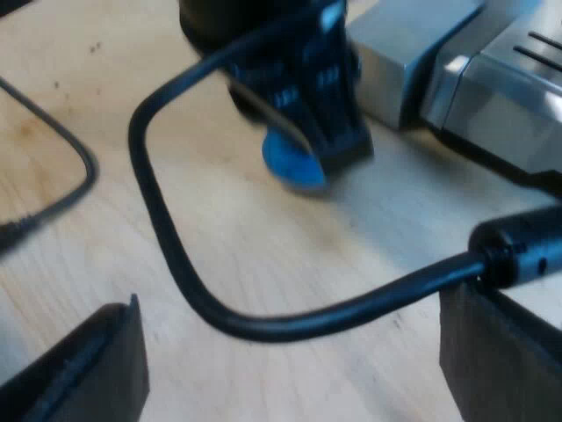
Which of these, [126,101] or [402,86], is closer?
[402,86]

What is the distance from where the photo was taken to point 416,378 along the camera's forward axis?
0.822 ft

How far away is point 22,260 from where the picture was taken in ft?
1.01

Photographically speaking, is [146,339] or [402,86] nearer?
[146,339]

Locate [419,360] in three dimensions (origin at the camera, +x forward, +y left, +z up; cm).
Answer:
(25.5, -6.2, -6.7)

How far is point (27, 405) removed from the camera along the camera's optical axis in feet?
0.22

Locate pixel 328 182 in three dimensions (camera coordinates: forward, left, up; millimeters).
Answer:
(324, -24, 23)

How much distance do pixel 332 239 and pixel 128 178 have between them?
0.14 m

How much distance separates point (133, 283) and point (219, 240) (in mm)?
52

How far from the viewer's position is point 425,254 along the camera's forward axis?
0.948ft

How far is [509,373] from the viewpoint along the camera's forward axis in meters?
0.08

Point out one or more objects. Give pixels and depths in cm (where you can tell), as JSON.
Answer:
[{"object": "blue tamper", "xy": [290, 166], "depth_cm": 30.4}, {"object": "espresso machine", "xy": [457, 80], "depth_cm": 29.4}, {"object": "wooden table", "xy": [263, 255], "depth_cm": 29.7}, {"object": "thin dark cord", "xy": [77, 145]}]

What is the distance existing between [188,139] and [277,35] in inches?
6.85

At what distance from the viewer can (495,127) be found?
0.29m

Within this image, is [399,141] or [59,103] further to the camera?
[59,103]

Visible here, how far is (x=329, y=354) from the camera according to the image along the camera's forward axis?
26.1 centimetres

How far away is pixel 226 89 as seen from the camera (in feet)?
1.26

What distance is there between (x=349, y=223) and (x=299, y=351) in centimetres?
8.0
